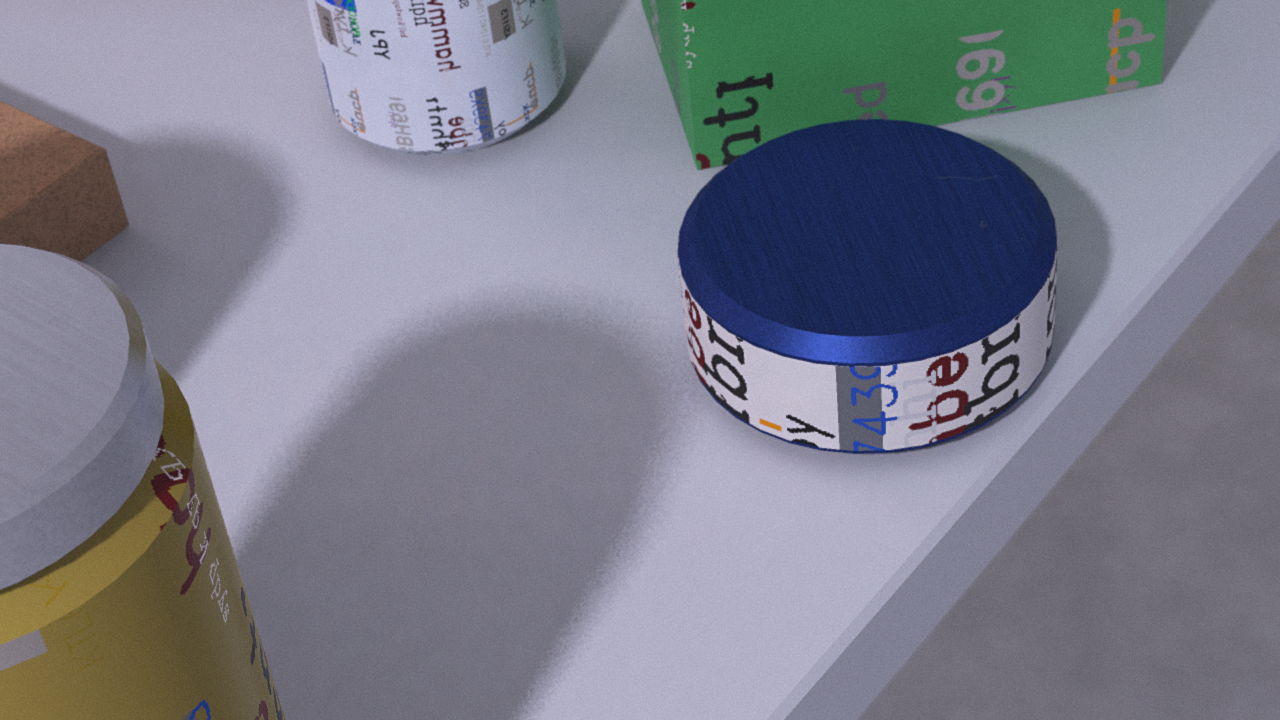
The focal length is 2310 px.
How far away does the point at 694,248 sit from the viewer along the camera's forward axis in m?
0.52

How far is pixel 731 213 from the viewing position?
524 mm

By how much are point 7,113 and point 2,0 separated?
104 mm

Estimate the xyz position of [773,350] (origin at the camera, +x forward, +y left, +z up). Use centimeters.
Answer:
(49.5, -2.9, 0.2)

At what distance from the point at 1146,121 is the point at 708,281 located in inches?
5.85

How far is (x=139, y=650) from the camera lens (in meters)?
0.33

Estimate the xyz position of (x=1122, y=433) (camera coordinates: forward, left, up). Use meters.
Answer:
(1.515, -0.316, -0.048)

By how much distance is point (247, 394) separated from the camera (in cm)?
54.7

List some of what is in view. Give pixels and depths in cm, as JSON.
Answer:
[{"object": "can", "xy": [868, 285], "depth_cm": 50.2}]

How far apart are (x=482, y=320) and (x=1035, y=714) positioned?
0.86 metres

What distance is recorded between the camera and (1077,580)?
1425mm

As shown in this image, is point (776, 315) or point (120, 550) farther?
point (776, 315)

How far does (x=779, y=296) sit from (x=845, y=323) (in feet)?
0.06

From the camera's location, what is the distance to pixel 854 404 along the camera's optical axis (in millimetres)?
497

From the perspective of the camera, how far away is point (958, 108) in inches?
23.45

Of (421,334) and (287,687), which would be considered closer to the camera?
(287,687)

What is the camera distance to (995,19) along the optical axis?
57.9cm
